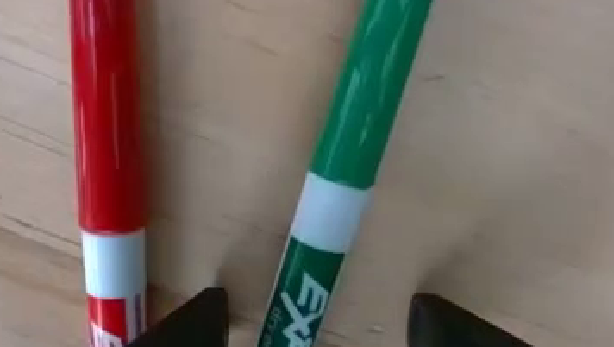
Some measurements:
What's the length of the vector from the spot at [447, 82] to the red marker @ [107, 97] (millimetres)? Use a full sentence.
The distance from the spot at [447, 82] to the red marker @ [107, 97] is 55 millimeters.
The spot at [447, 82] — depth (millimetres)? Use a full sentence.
In camera coordinates, the spot at [447, 82] has a depth of 95 millimeters.
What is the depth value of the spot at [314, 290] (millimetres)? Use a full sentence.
From the lens, the spot at [314, 290] is about 92 millimeters away.
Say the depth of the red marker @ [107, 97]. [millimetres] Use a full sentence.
The estimated depth of the red marker @ [107, 97] from the camera is 88 millimeters.
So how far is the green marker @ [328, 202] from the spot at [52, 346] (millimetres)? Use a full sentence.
The estimated distance from the spot at [52, 346] to the green marker @ [328, 202] is 59 millimeters.
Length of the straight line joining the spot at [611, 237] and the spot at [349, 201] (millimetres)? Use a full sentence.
distance from the spot at [611, 237] to the spot at [349, 201] is roughly 48 millimeters
